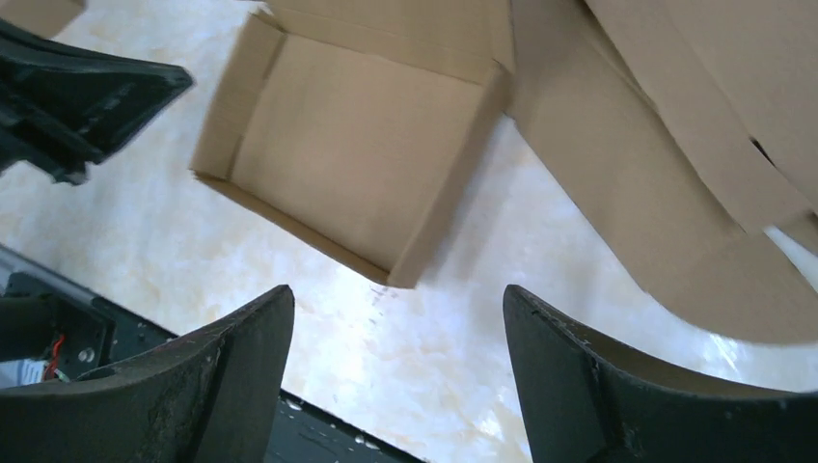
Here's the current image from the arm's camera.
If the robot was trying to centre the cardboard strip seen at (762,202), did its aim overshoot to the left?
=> Yes
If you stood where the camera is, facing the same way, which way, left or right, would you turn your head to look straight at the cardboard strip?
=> Right
